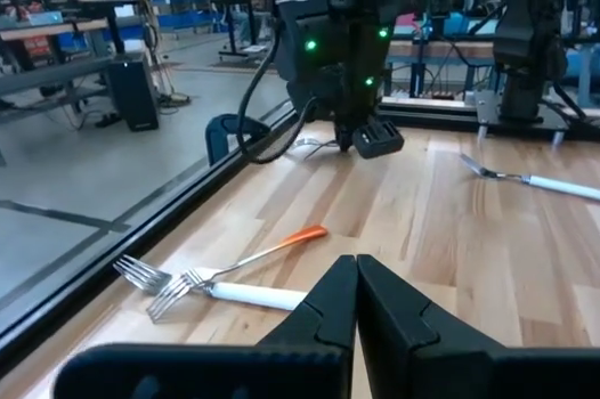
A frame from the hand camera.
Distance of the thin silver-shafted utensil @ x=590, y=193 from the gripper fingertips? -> 418 millimeters.
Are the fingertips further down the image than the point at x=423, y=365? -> No.
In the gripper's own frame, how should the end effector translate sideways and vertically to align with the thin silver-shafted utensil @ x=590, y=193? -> 286 millimeters right, then 69 millimeters down.
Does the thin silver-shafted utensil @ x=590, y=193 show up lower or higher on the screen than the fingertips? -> Higher.
